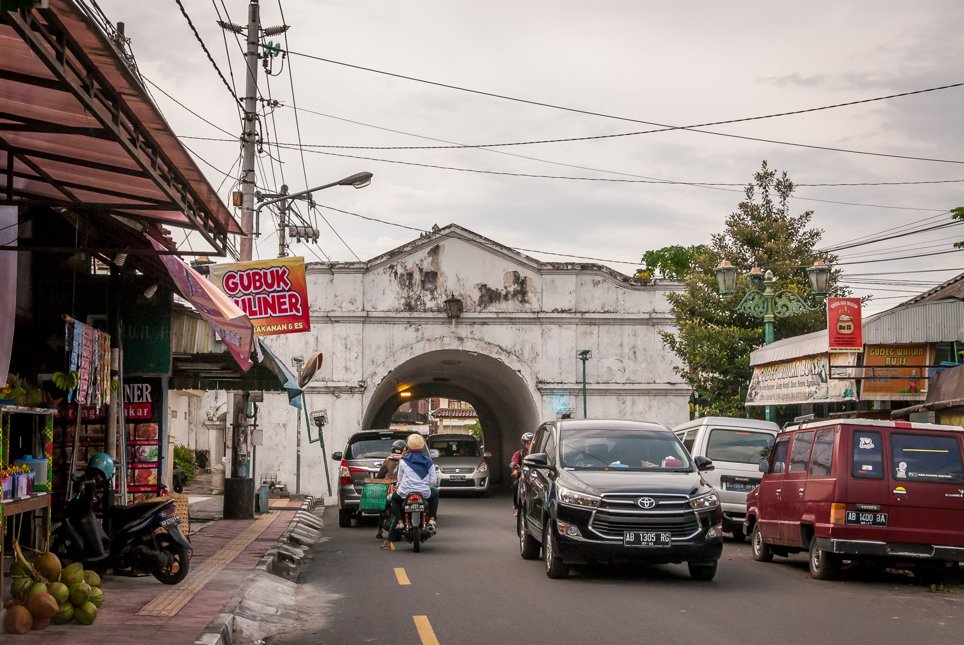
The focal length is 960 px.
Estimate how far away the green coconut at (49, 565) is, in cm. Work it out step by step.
Edges: (50, 551), (50, 582)
Actual span ≈ 24.6 cm
Span in the image = 582 − 551 = 31 px
Depth = focal length × actual span ÷ span in the image = 960 × 24.6 ÷ 31 = 761.8 cm
